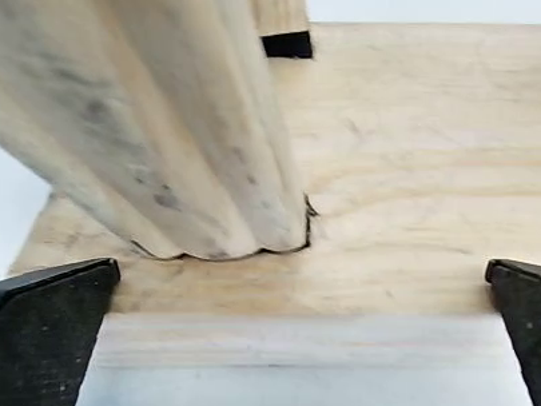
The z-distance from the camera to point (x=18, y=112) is 7 cm.
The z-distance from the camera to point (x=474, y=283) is 9 cm.
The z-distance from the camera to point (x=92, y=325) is 9 cm.
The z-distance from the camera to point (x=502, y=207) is 11 cm.
